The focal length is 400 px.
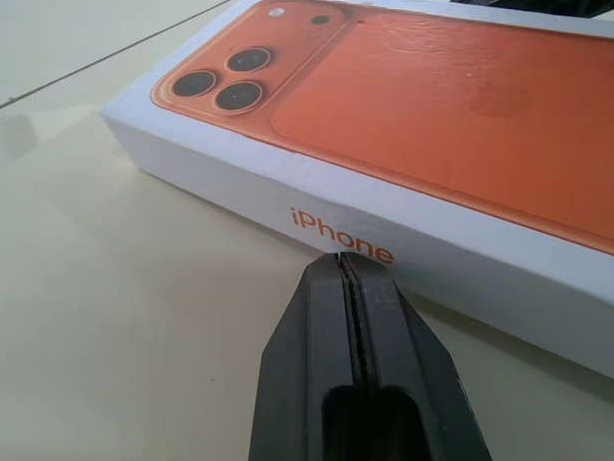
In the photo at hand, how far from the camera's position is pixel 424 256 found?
0.086m

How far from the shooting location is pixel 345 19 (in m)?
0.137

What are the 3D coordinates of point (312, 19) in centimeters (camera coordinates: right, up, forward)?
(0.2, 7.5, 14.0)

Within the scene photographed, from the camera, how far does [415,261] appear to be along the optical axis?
0.089 meters

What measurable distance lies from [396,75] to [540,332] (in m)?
0.077

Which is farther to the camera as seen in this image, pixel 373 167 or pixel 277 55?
pixel 277 55

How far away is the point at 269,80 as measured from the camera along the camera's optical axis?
120 mm

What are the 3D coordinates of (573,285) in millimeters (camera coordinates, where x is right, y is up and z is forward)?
(48, -10, 71)

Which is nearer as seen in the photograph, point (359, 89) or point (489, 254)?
point (489, 254)

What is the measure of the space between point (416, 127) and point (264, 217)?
47 millimetres

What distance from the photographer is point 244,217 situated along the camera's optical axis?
0.134 metres

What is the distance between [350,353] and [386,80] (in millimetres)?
82

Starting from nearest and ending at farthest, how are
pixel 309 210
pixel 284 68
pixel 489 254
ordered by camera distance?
1. pixel 489 254
2. pixel 309 210
3. pixel 284 68

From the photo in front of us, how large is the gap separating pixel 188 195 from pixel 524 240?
0.358 feet

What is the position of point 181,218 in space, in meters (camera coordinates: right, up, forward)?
(-0.043, 0.004, 0.135)

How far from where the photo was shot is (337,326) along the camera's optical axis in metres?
0.065

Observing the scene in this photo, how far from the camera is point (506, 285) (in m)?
0.080

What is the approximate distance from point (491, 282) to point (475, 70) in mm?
64

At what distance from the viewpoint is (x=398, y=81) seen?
4.39 inches

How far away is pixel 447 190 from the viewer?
0.281 ft

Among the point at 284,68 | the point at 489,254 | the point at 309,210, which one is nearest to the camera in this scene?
the point at 489,254

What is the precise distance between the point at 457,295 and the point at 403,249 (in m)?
0.017

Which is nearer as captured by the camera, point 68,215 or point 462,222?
point 462,222
